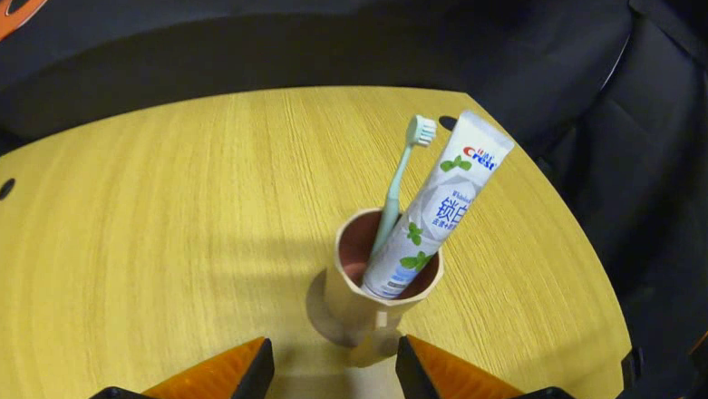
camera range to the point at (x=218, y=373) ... 3.4 in.
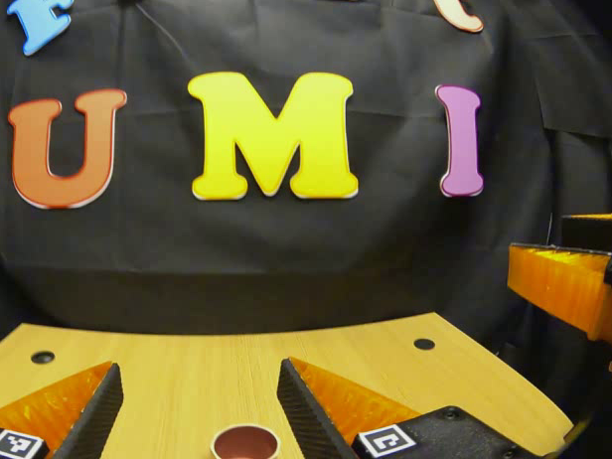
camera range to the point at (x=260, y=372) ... 19.3 in.
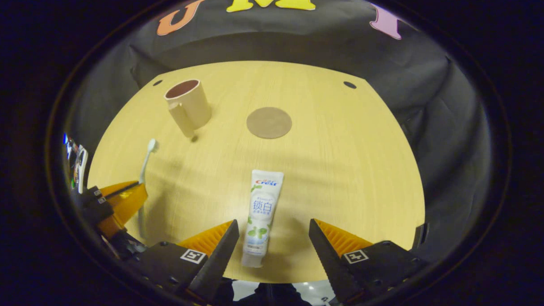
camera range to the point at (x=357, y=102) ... 14.2 in.
